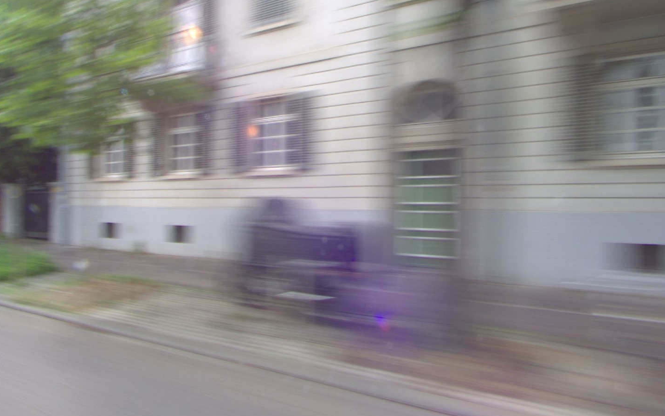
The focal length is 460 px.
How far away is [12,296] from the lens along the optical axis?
281 inches

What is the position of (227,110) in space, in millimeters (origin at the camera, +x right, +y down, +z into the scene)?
(-2642, -2357, 11281)

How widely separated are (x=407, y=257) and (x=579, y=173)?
3.52 meters

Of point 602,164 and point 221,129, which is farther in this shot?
point 221,129

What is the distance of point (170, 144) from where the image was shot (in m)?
12.5

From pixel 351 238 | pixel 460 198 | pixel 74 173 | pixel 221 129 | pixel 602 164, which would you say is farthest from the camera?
pixel 74 173

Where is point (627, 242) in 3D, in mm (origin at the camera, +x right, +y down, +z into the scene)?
(4637, 516, 7443)

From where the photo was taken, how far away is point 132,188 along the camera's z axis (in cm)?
1312

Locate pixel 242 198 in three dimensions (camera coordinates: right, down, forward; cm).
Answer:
(-222, -22, 1104)

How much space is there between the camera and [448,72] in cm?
428

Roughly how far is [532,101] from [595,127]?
3.49ft

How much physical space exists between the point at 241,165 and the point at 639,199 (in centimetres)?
792

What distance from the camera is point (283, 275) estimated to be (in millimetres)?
5867

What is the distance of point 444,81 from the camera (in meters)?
4.32

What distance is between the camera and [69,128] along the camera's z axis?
6388 millimetres

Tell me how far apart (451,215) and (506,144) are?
472cm

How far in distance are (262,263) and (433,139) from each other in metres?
4.84

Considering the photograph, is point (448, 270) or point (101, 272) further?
point (101, 272)

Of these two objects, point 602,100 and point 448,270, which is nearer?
point 448,270

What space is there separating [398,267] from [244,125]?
4.86 m

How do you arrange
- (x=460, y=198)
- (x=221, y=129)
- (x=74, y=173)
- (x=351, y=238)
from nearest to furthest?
(x=460, y=198) < (x=351, y=238) < (x=221, y=129) < (x=74, y=173)

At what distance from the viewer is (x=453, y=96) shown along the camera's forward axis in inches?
166

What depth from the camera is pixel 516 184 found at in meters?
8.28
